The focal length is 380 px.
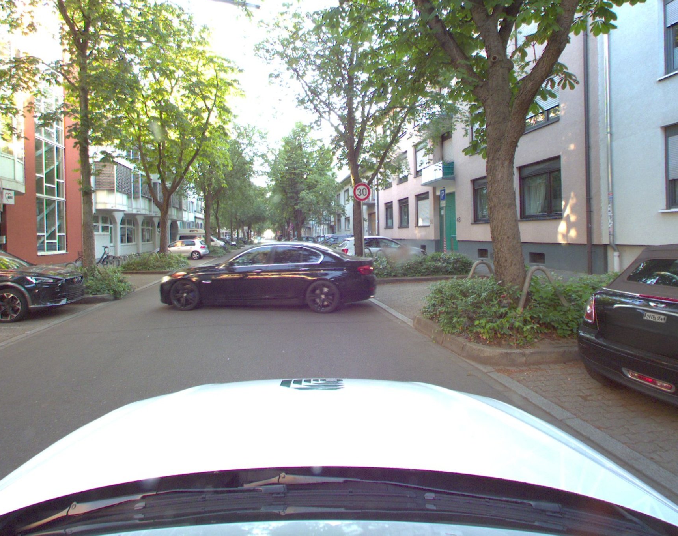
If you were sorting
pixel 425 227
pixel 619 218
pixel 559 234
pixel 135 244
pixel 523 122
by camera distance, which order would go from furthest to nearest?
1. pixel 135 244
2. pixel 425 227
3. pixel 559 234
4. pixel 619 218
5. pixel 523 122

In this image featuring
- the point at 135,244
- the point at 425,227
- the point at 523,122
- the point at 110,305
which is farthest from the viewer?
the point at 135,244

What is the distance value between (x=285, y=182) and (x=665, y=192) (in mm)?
32020

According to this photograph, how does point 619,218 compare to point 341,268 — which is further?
point 619,218

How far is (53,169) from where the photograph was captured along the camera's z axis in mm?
20381

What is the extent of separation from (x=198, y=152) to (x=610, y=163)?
14.7m

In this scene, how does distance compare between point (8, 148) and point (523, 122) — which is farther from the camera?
point (8, 148)

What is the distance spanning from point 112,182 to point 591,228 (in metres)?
24.1

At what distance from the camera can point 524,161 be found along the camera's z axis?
13.8m

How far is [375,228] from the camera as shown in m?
34.6

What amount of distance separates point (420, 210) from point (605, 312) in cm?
2041

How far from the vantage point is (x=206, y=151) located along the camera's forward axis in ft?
50.4

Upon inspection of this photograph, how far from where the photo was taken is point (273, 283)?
782 cm

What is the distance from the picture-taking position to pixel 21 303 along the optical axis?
7.14 meters

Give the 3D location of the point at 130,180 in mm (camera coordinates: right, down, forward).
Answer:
(-14513, -5941, 24915)

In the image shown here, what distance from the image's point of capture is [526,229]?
46.0 ft

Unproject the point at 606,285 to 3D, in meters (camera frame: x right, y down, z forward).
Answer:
(2.50, 0.14, 3.88)

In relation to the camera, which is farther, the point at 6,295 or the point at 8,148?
the point at 8,148

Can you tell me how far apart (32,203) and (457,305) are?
19697 millimetres

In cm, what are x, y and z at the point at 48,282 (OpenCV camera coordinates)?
(-613, 30, 761)

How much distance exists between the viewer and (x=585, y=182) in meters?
11.4

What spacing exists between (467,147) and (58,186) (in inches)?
841

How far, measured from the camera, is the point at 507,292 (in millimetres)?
5491
